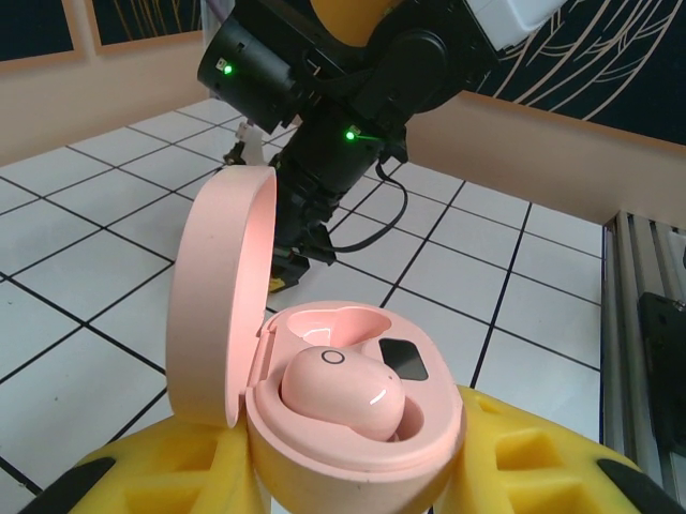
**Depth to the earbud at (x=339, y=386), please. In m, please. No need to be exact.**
0.07 meters

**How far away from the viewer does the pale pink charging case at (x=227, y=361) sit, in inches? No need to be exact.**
2 inches

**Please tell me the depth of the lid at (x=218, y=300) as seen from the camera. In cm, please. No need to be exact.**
5 centimeters

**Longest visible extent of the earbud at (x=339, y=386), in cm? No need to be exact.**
2 centimeters

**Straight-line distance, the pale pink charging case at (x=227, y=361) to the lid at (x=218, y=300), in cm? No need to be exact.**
1 centimeter

